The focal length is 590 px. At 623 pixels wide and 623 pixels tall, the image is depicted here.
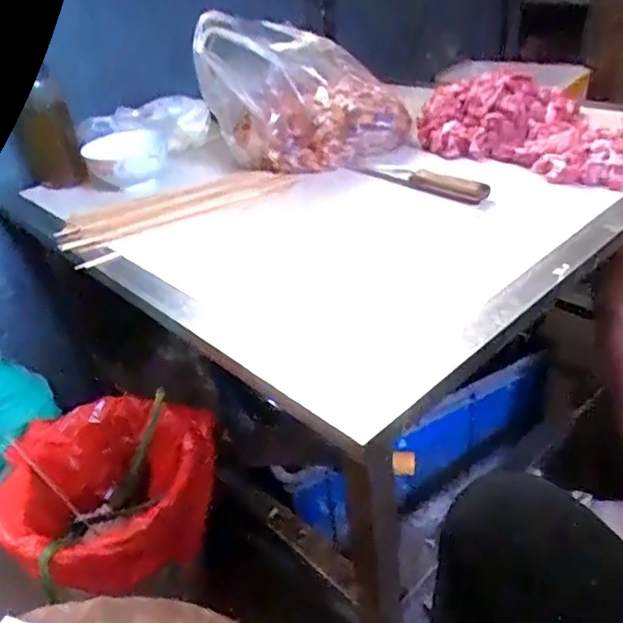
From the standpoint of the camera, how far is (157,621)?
0.52 m

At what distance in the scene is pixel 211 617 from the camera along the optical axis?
52.4cm

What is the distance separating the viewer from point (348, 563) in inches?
31.00

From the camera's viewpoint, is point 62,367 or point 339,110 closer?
point 339,110

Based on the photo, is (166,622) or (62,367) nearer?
(166,622)

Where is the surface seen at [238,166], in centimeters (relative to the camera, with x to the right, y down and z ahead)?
(-11.5, -22.9, 93.3)

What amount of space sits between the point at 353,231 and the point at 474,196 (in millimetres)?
231

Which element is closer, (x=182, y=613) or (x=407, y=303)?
(x=182, y=613)

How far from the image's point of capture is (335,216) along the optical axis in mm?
935

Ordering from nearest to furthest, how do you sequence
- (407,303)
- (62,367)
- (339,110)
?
(339,110)
(407,303)
(62,367)

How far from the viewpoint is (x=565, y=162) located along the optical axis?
31.37 inches

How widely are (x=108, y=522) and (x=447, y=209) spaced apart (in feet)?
2.11

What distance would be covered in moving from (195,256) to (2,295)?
396 millimetres

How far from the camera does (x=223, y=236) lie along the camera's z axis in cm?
95.0

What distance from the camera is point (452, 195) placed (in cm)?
78.5

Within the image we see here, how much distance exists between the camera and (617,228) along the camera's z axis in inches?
27.61

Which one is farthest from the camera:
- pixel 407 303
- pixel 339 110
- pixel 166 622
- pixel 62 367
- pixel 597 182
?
pixel 62 367

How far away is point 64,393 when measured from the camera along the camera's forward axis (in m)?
1.16

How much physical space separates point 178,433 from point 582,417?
1.926 ft

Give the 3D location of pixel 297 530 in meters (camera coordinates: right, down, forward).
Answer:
(-0.019, 0.302, 0.807)

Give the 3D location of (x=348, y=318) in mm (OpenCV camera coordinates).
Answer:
(68, 13, 1074)

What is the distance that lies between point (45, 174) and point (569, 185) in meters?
0.80

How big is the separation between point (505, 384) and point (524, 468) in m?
0.16
